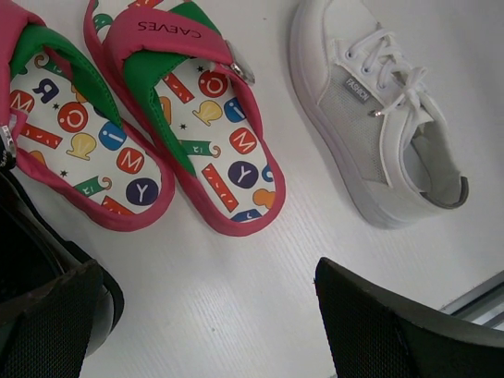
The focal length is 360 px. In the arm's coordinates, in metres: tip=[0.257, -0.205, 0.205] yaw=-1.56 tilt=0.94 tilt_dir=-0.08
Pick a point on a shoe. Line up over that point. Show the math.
Shoe: pixel (180, 78)
Where the gripper would land: (185, 255)
Offset right in the image ≈ -0.005 m
Offset up in the image ≈ 0.158 m
Image right, in the arm's axes = (cos(yaw), sin(yaw)) = (cos(-1.56), sin(-1.56)) = (0.011, -1.000)
Image up, in the arm's axes = (-sin(yaw), cos(yaw)) = (1.000, 0.011)
Move = offset right × image right + offset up × image up = -0.005 × (0.011, -1.000) + 0.158 × (1.000, 0.011) = (0.158, 0.007) m
Target = tip + move = (0.257, -0.205) + (0.158, 0.007) = (0.415, -0.198) m
Distance to move = √(0.158² + 0.007²) = 0.158 m
Already lined up (within 0.02 m)? 0.158 ≥ 0.02, so no
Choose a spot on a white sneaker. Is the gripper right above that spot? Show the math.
White sneaker: pixel (369, 105)
Where the gripper would land: (185, 255)
Offset right in the image ≈ 0.155 m
Offset up in the image ≈ 0.127 m
Image right, in the arm's axes = (cos(yaw), sin(yaw)) = (cos(-1.56), sin(-1.56)) = (0.011, -1.000)
Image up, in the arm's axes = (-sin(yaw), cos(yaw)) = (1.000, 0.011)
Move = offset right × image right + offset up × image up = 0.155 × (0.011, -1.000) + 0.127 × (1.000, 0.011) = (0.129, -0.154) m
Target = tip + move = (0.257, -0.205) + (0.129, -0.154) = (0.386, -0.359) m
Distance to move = √(0.129² + (-0.154)²) = 0.201 m
Lined up (within 0.02 m)? 0.201 ≥ 0.02, so no
